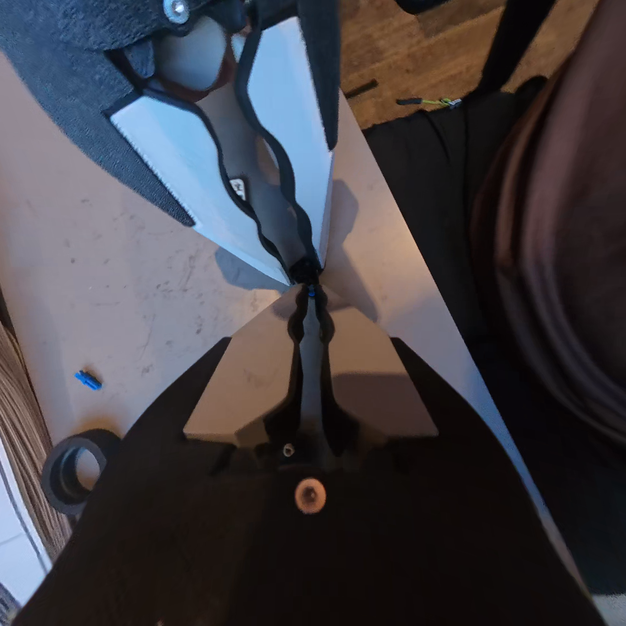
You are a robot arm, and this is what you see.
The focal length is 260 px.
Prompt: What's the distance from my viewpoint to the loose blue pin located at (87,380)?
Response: 16.3 cm

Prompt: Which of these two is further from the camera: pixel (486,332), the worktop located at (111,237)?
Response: pixel (486,332)

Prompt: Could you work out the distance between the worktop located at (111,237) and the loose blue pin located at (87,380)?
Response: 9.5 cm

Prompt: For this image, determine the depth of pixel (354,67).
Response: 92.1 cm

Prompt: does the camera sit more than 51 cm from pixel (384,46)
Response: yes

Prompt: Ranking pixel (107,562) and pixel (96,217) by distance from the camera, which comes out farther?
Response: pixel (96,217)

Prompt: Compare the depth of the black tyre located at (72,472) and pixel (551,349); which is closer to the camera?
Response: the black tyre located at (72,472)

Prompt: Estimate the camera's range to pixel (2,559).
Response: 14.4 cm

